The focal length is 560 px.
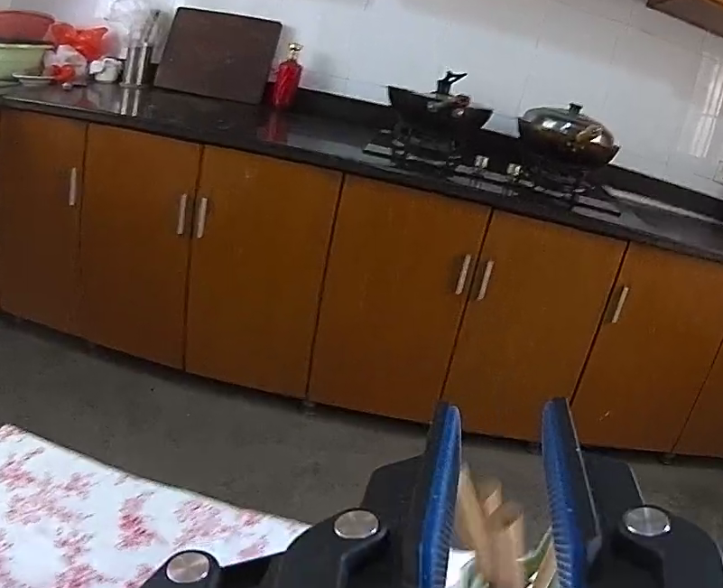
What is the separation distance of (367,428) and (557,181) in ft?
2.975

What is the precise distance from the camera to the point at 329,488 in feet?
4.466

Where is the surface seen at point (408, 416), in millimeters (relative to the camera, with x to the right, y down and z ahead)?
(128, 353, 1582)

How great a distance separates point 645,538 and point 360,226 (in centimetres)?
132.3

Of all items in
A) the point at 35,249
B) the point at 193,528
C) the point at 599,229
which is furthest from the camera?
the point at 35,249

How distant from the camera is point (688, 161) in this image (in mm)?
1730

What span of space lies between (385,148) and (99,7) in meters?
1.335

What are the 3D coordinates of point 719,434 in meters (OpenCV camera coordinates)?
(1.141, 0.478, 1.504)

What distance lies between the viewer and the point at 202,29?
1711 mm

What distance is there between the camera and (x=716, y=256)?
129.4 centimetres

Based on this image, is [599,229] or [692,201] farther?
[692,201]

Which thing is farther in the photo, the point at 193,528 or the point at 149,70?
the point at 149,70

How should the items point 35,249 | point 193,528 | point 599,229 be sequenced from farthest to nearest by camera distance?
point 35,249, point 599,229, point 193,528

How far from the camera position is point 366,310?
1461 millimetres

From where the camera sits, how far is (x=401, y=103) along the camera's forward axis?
1.476 metres

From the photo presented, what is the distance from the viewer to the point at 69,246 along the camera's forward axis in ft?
4.890

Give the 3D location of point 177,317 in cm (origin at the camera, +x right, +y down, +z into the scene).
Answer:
(-53.1, 6.7, 153.4)

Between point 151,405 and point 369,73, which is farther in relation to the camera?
point 369,73

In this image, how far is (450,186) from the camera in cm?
131.8

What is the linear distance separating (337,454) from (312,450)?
6.8 centimetres

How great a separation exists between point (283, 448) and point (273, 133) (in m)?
0.834

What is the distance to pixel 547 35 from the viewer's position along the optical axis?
1.647m

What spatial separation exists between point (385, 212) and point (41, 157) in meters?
1.032
